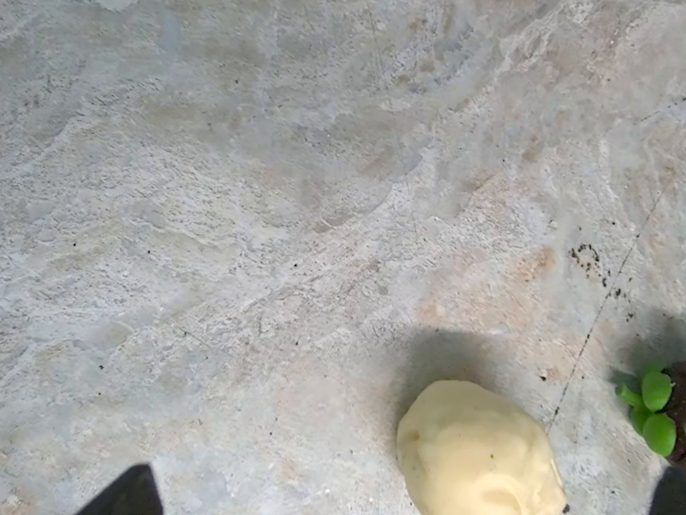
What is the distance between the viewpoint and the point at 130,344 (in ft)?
0.865

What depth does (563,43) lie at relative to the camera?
11.79 inches

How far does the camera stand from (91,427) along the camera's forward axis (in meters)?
0.261

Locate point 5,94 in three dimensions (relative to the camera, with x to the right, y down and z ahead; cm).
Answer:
(-15.7, -7.4, 25.7)

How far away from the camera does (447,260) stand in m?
0.288

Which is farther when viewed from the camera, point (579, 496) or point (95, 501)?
point (579, 496)

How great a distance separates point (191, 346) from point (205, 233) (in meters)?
0.051

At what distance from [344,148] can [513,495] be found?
6.97 inches

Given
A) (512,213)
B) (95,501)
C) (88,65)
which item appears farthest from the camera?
(512,213)

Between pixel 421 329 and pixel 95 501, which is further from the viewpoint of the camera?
pixel 421 329

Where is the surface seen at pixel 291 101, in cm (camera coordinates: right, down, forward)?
(-2.7, -7.9, 27.6)

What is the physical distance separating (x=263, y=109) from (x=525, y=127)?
15.4 cm

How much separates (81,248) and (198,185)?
58mm

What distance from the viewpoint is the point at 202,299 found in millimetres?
269

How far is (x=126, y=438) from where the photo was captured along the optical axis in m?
0.263

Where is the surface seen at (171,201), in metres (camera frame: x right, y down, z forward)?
(-0.083, -0.027, 0.267)

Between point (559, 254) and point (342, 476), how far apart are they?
16.7cm

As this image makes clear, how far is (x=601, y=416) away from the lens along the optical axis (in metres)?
0.300

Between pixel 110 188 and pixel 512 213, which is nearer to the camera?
pixel 110 188

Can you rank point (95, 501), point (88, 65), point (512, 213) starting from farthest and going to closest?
point (512, 213)
point (88, 65)
point (95, 501)

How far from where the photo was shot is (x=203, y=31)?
0.886ft

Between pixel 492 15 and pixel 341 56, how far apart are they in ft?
0.324

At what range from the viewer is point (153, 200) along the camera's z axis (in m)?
0.266
